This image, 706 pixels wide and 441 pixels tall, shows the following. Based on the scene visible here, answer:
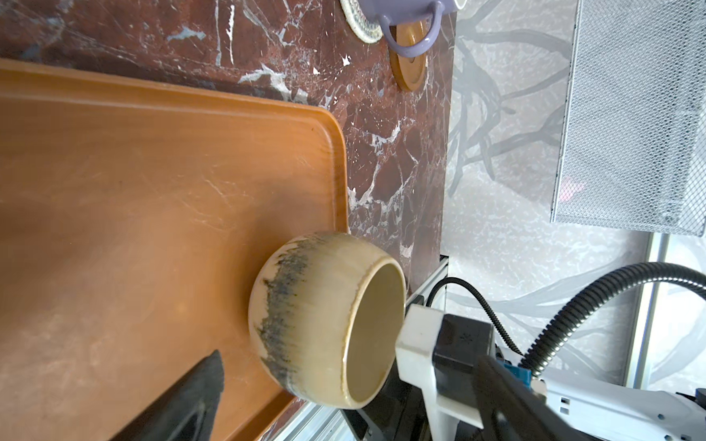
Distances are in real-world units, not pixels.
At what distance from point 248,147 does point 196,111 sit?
0.037m

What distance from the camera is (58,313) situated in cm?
11.1

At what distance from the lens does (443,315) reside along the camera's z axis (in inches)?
5.95

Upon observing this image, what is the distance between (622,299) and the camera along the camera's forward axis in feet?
1.784

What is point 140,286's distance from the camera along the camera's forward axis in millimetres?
135

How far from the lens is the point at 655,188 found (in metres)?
0.478

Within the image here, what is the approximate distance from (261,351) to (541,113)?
67.1 cm

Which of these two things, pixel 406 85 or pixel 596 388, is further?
pixel 406 85

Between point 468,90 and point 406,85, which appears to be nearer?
point 406,85

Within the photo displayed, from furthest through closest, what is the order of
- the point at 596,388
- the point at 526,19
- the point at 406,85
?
the point at 526,19
the point at 406,85
the point at 596,388

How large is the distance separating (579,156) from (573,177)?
39 mm

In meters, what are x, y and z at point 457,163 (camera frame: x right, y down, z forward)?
(0.256, -0.132, 0.675)

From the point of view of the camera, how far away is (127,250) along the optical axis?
0.129m

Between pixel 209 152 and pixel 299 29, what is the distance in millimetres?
122

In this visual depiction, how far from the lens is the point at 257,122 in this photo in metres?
0.182

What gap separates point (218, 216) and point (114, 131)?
0.064 meters

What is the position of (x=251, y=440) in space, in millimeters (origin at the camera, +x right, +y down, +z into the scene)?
(-74, 148, 197)

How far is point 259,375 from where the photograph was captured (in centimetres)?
20.8

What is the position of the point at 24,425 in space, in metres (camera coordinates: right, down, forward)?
(-0.131, 0.076, 0.107)

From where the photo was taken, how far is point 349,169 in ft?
0.952

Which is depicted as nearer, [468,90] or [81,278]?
[81,278]

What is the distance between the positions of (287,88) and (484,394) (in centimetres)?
20.8

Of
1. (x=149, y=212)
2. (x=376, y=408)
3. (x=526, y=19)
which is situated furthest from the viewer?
(x=526, y=19)
